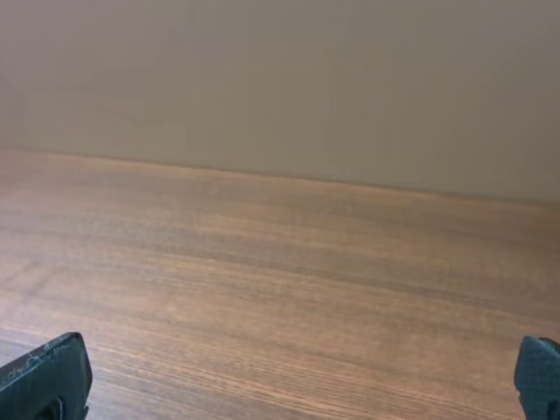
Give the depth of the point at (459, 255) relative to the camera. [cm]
Roughly 46.3 centimetres from the viewpoint.
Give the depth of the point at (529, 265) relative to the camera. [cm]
Roughly 44.2 centimetres from the viewpoint.
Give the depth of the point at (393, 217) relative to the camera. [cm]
Roughly 54.3 centimetres from the viewpoint.
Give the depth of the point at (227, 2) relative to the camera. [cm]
Roughly 56.6 centimetres from the viewpoint.
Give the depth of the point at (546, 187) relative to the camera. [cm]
Roughly 55.1 centimetres from the viewpoint.
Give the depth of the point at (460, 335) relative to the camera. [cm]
Roughly 36.1 centimetres from the viewpoint.
